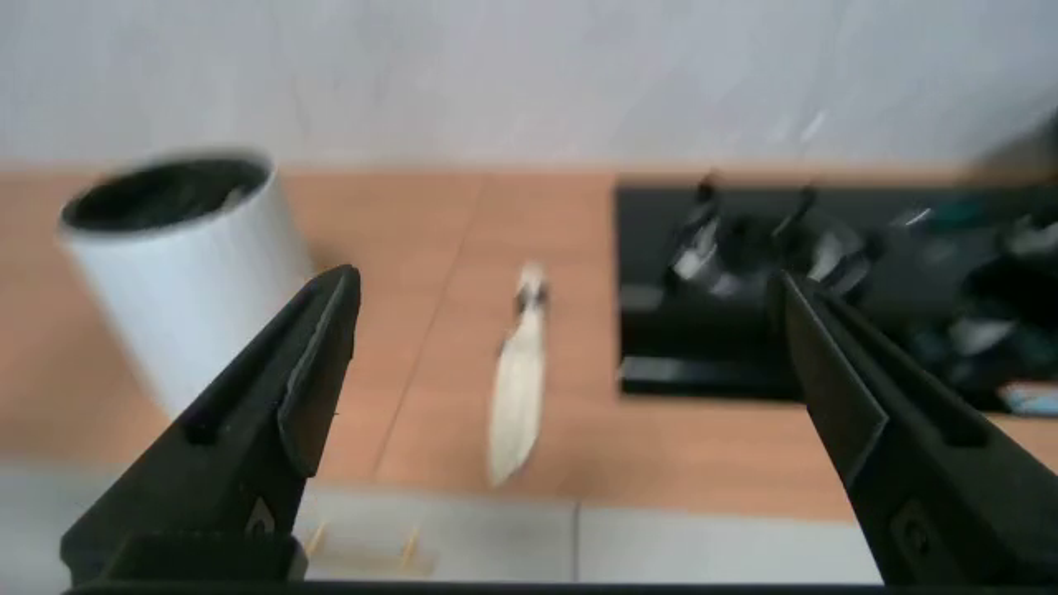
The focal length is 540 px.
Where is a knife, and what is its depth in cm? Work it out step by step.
Location: (516, 389)
Edge pixels: (496, 371), (543, 376)
Apparent size = √((543 − 496)² + (376 − 371)²) = 47 px
Physical size ≈ 4.5 cm
Distance = focal length × physical size ÷ apparent size = 540 × 4.5 ÷ 47 = 51.7 cm
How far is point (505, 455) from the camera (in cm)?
43.0
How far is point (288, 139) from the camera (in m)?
0.92
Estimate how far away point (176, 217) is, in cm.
42.0
